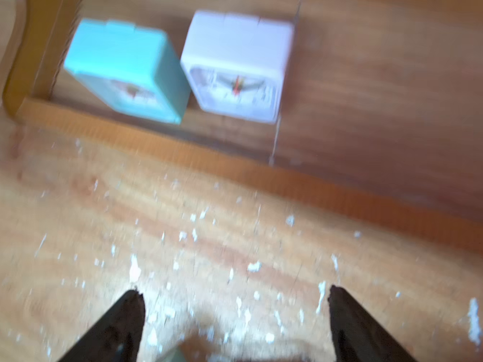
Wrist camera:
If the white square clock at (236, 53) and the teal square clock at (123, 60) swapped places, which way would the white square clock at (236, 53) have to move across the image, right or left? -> left
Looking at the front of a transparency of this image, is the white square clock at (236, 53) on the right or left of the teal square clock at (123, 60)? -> right
